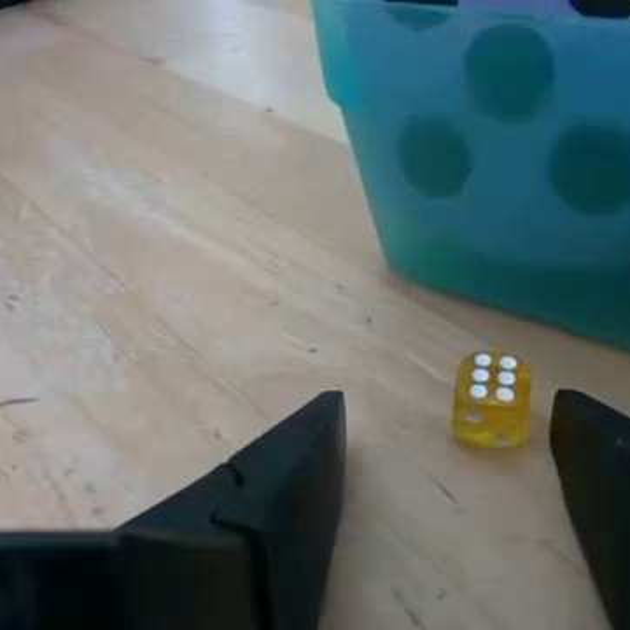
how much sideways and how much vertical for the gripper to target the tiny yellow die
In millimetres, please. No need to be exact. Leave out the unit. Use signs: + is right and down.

[+8, -6]

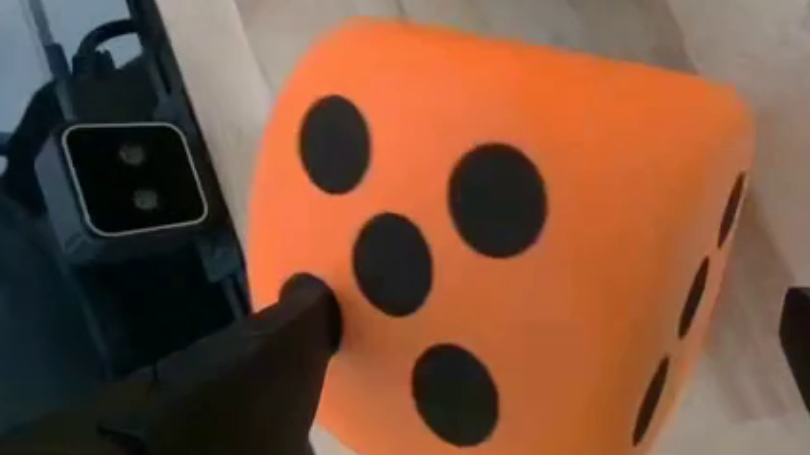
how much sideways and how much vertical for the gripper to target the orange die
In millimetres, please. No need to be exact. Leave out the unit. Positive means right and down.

[-11, -16]

